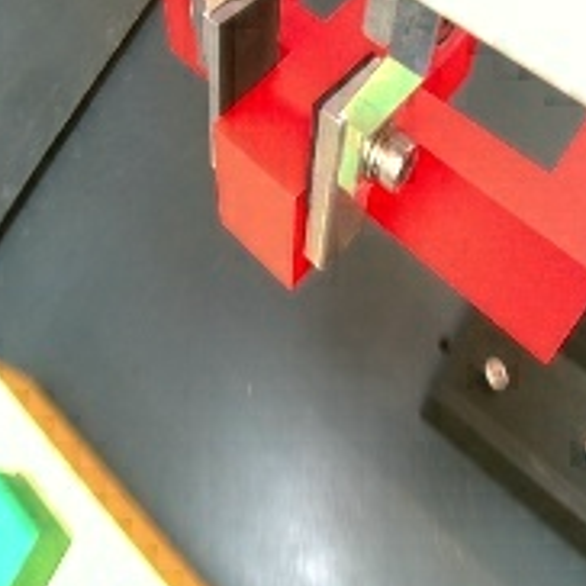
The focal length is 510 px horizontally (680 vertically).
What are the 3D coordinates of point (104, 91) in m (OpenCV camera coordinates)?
(-0.136, -0.109, 0.352)

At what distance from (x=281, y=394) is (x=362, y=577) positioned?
8.0 cm

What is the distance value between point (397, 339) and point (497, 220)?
13.9 cm

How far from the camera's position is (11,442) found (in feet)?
0.768

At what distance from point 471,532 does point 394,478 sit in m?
0.040

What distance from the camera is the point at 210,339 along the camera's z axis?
0.292 m

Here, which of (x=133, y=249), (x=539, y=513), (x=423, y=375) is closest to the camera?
(x=539, y=513)

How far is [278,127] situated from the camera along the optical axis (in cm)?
14.9

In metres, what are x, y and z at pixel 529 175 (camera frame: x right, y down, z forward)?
(0.064, -0.024, 0.143)

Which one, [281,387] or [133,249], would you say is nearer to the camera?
[281,387]

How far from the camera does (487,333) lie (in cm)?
26.6

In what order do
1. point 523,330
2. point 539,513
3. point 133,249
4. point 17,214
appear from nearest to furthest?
point 523,330
point 539,513
point 133,249
point 17,214

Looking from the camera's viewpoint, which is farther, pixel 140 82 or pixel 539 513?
pixel 140 82

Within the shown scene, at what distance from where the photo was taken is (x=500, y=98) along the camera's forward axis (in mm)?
307

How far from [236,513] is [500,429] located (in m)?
0.133

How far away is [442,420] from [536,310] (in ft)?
0.333

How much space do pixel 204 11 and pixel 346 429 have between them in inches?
7.10

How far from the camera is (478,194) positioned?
0.143m

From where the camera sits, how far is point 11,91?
0.318 m

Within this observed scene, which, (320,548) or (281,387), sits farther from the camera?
(281,387)

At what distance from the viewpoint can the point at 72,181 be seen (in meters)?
0.336

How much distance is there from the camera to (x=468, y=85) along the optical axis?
0.312 m

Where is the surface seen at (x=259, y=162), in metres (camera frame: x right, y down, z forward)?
(-0.010, -0.028, 0.144)
